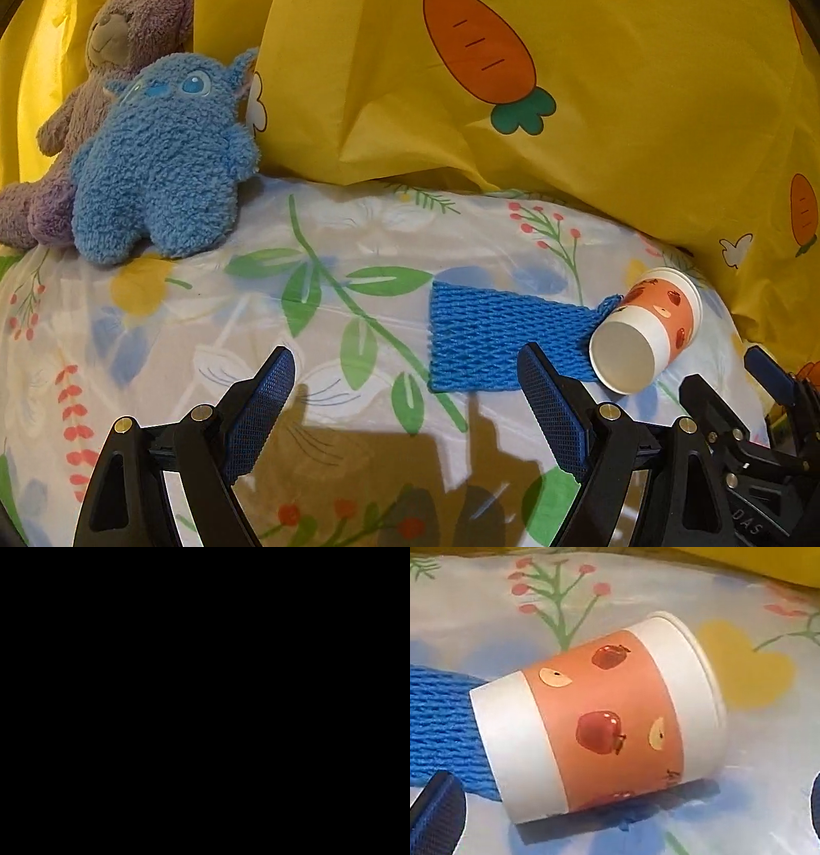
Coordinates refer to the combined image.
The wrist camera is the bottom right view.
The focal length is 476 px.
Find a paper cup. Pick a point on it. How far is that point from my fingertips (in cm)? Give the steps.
Where the fingertips would meet: at (639, 784), depth ~ 12.9 cm
Paper cup: at (602, 719), depth ~ 15.4 cm
Forward = object depth - fingertip depth = 15.4 - 12.9 = 2.5 cm
Right of the fingertips ~ -1.2 cm
Down from the fingertips ~ -1.5 cm
Distance = sqrt(forward**2 + right**2 + down**2) = sqrt(2.5**2 + (-1.2)**2 + (-1.5)**2) = 3.2 cm
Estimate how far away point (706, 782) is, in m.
0.198
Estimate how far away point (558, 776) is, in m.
0.149
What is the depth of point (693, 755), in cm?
16.4
